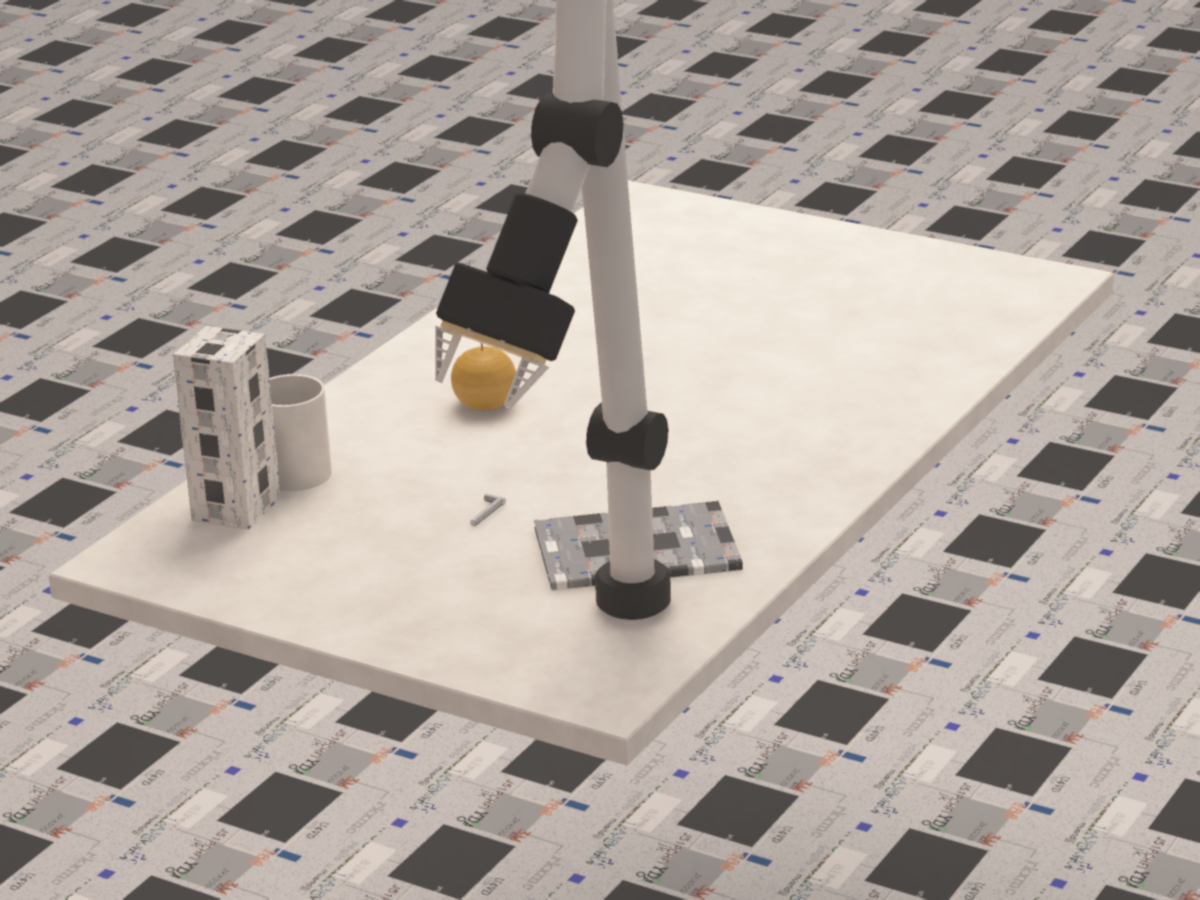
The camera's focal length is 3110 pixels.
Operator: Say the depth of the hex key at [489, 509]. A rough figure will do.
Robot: 3.3 m.
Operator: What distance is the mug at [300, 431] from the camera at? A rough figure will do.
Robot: 3.3 m.
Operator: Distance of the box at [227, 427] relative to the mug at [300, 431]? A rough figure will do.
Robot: 0.1 m.
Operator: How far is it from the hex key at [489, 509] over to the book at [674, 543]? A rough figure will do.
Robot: 0.2 m.
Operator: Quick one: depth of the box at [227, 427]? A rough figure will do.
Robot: 3.2 m.
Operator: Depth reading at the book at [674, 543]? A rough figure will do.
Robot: 3.2 m.
